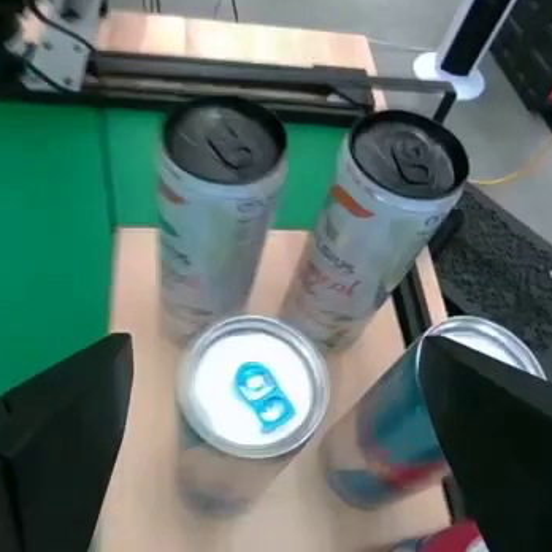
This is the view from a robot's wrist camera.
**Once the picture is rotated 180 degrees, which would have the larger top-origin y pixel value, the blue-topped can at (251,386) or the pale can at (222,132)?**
the pale can

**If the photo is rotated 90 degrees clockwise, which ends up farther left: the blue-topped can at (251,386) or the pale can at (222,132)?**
the blue-topped can

